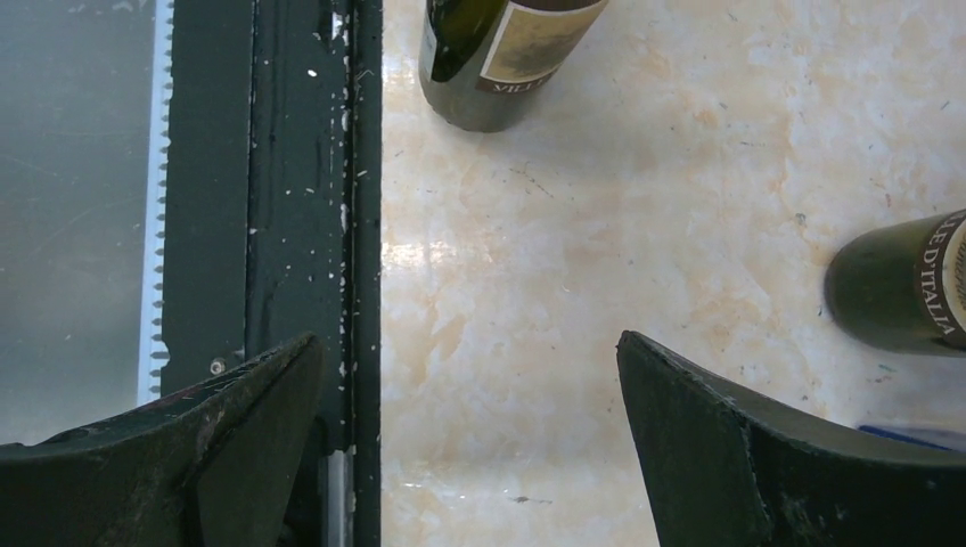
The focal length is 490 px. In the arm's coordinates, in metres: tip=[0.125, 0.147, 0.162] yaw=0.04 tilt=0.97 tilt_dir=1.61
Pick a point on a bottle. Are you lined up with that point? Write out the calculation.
Bottle: at (897, 270)
Where the gripper would land, going straight down: (474, 335)
Gap right in the picture ≈ 0.212 m
Gap up in the picture ≈ 0.034 m
Picture right, in the arm's axes = (cos(yaw), sin(yaw)) = (cos(0.04), sin(0.04)) = (0.999, 0.040)
Picture up, in the arm's axes = (-sin(yaw), cos(yaw)) = (-0.040, 0.999)
Move = gap right * picture right + gap up * picture up = 0.212 * (0.999, 0.040) + 0.034 * (-0.040, 0.999) = (0.210, 0.042) m
Goal = tip + move = (0.125, 0.147) + (0.210, 0.042) = (0.335, 0.189) m
Distance to move = sqrt(0.210^2 + 0.042^2) = 0.214 m
Lined up (within 0.02 m)? 0.214 >= 0.02, so no
